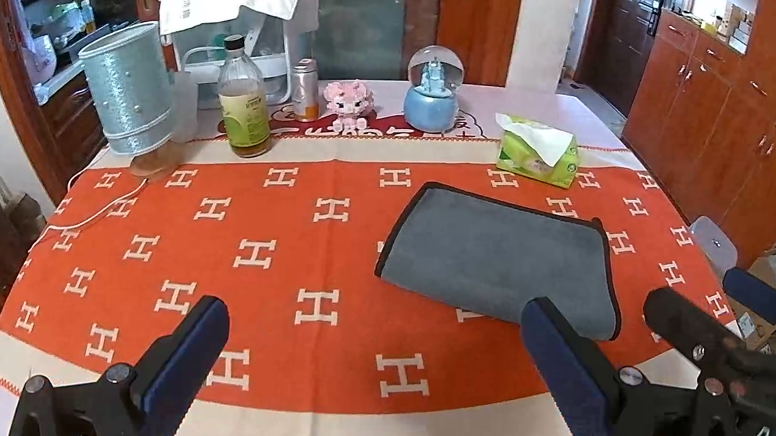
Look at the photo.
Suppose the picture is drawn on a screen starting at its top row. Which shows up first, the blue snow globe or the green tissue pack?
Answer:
The blue snow globe
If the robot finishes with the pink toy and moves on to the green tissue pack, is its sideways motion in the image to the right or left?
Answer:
Right
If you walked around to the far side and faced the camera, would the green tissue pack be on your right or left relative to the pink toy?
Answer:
Left
